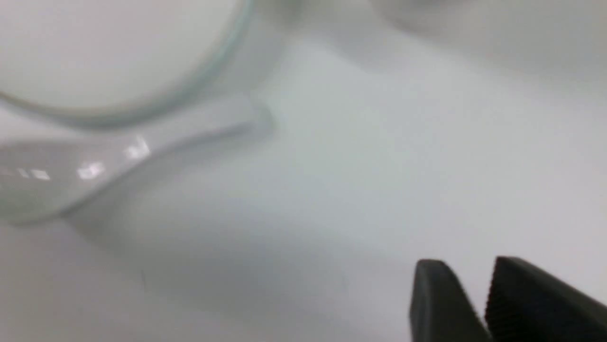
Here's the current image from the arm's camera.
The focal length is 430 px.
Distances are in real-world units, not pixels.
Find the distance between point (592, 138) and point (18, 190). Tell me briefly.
Straight line: 319 mm.
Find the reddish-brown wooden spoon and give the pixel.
This image doesn't seem to have a reddish-brown wooden spoon in it.
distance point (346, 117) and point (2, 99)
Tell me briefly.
Roughly 183 mm.
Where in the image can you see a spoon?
(118, 157)
